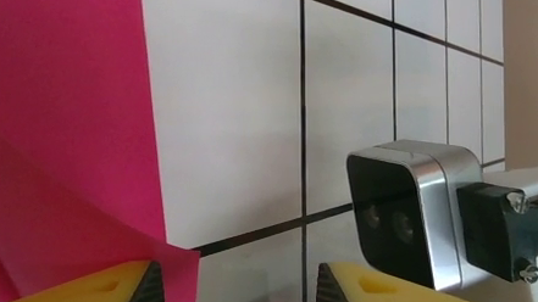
**Question:** left or right for the paper seen at (5, 130)
**Answer:** left

**Question:** How much more must the gripper move forward for its fingers to be level with the paper seen at (5, 130) (meters)?
**Answer:** 0.027 meters

